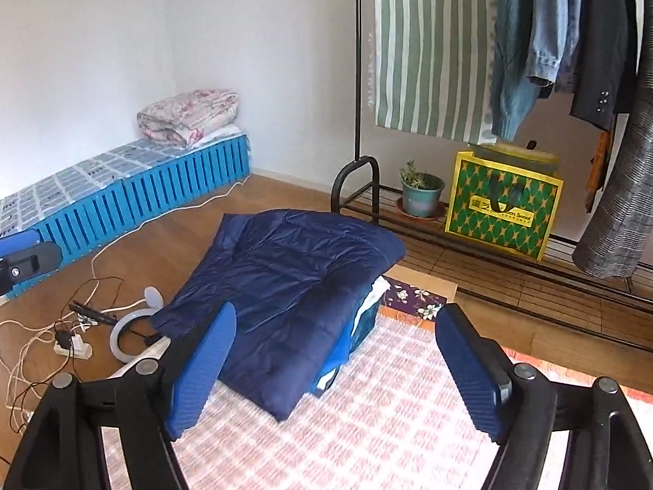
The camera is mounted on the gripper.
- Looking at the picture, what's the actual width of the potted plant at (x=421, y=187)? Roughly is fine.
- I'd say 132 millimeters.
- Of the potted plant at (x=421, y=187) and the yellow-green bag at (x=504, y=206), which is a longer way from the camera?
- Probably the potted plant.
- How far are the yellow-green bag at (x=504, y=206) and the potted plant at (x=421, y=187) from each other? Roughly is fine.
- They're about 311 millimeters apart.
